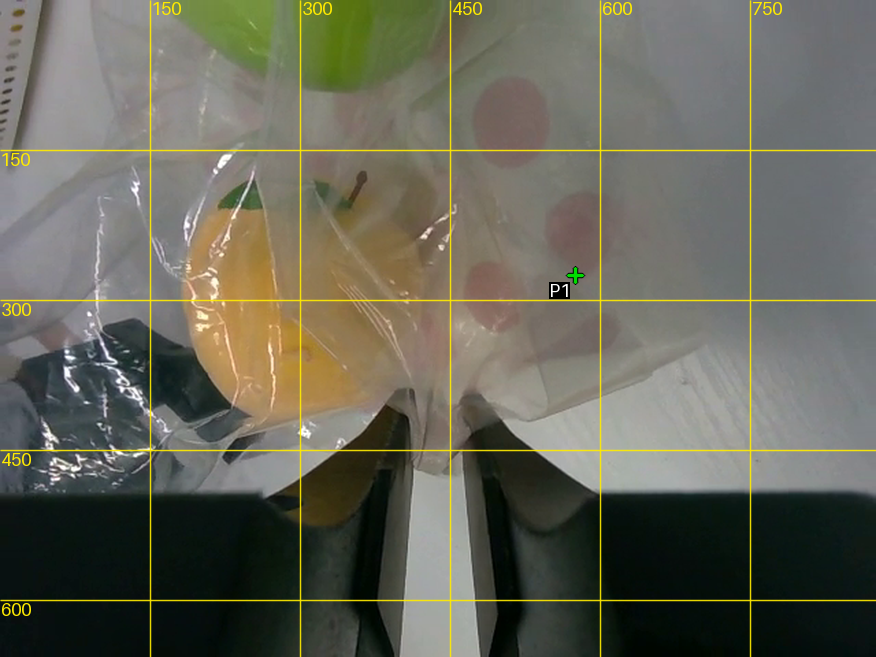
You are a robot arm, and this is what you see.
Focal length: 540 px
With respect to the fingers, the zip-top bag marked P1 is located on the right.
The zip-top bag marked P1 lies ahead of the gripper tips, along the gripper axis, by 37 mm.
